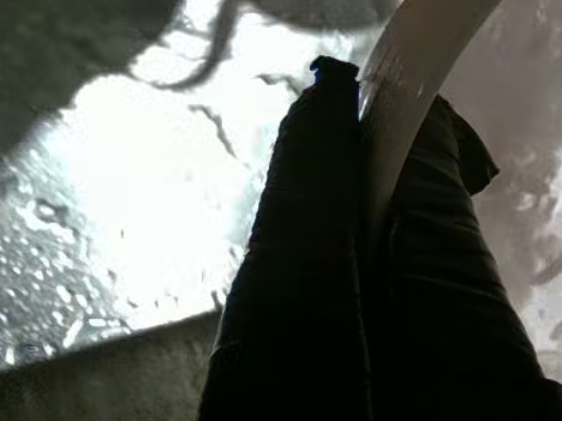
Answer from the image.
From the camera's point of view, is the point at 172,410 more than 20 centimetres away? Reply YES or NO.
YES
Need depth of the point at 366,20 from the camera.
38 centimetres
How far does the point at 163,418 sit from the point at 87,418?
4 centimetres
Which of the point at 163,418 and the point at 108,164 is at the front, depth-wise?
The point at 108,164
